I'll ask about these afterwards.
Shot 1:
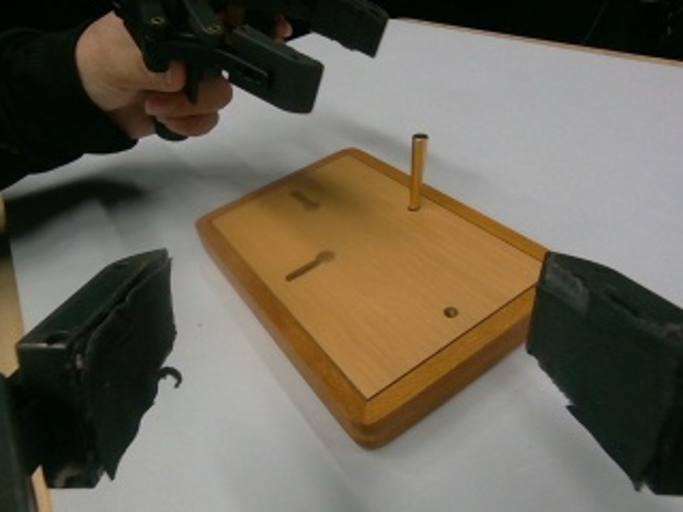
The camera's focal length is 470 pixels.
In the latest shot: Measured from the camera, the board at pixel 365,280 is 8.6 inches away.
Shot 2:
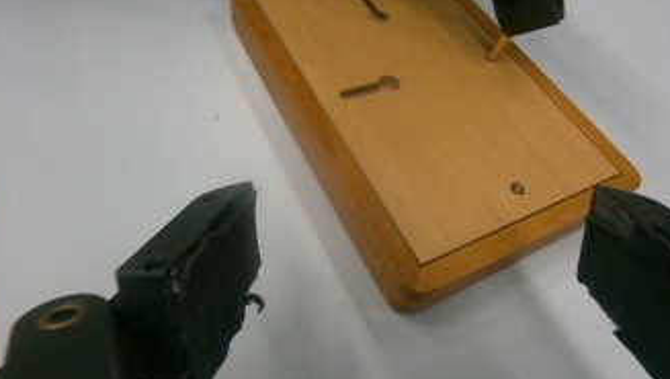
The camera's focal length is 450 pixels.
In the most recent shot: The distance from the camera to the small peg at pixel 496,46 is 8.0 inches.
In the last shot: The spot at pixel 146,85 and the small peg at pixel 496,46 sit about 6.3 inches from each other.
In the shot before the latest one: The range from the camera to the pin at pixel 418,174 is 9.6 inches.
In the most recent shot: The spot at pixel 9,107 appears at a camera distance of 7.4 inches.
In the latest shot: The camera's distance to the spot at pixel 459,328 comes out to 6.0 inches.
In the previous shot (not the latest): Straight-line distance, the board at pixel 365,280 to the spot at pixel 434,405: 2.5 inches.
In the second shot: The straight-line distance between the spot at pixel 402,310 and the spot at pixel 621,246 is 3.4 inches.
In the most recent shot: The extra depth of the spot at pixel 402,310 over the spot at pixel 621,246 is 2.9 inches.
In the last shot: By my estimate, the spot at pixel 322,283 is 6.2 inches from the camera.
